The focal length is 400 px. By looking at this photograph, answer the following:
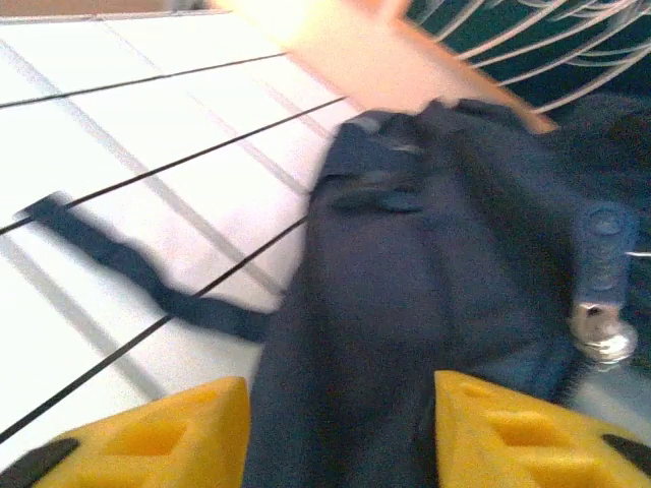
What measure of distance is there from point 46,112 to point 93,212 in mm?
104

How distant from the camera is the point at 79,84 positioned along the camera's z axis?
1.066 ft

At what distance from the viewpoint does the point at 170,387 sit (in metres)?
0.207

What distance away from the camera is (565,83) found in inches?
15.10

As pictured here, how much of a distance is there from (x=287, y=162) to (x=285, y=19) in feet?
0.820

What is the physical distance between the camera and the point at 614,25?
1.139 feet

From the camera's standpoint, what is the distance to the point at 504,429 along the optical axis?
0.069 meters

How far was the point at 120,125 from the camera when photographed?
31.5 centimetres

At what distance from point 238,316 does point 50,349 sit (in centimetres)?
9.7

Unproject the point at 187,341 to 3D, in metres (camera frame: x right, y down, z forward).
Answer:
(-0.078, 0.052, 0.227)

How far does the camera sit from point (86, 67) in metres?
0.342

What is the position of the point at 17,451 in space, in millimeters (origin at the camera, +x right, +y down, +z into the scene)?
(-129, 86, 167)

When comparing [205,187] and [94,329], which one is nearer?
[94,329]

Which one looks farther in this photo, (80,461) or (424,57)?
(424,57)

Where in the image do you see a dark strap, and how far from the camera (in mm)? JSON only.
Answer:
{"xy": [132, 269], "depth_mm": 240}

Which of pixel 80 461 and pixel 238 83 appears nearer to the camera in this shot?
pixel 80 461

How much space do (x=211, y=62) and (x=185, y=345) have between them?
1.085ft

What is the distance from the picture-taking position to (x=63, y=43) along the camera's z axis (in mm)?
351
